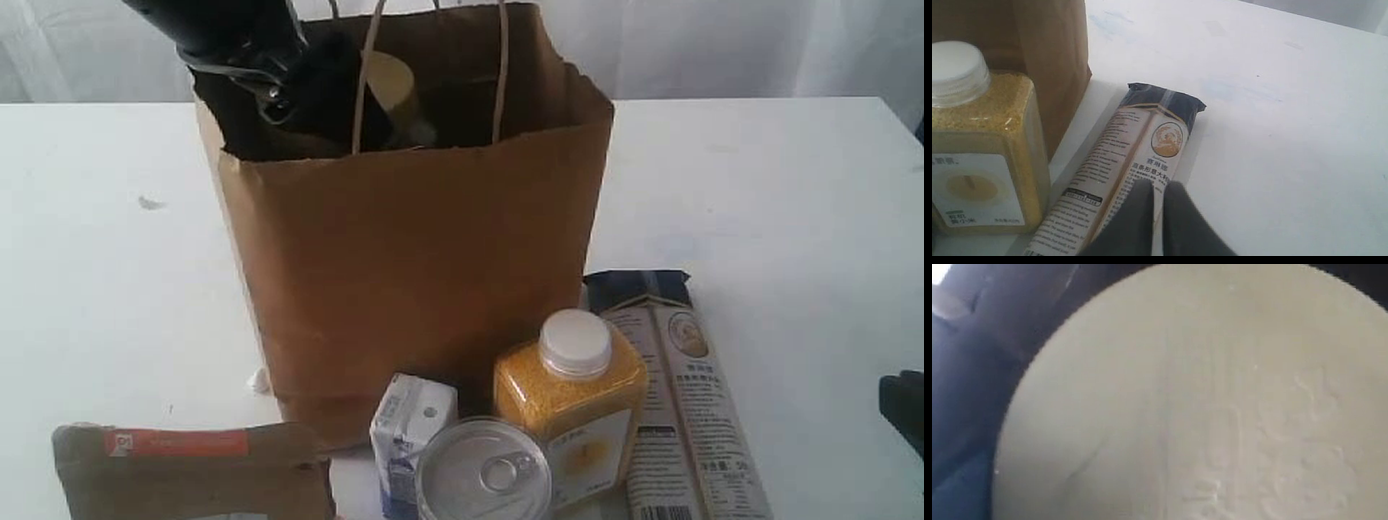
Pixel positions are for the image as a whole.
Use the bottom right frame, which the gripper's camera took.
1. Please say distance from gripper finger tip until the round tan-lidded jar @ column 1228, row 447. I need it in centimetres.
1.4 centimetres.
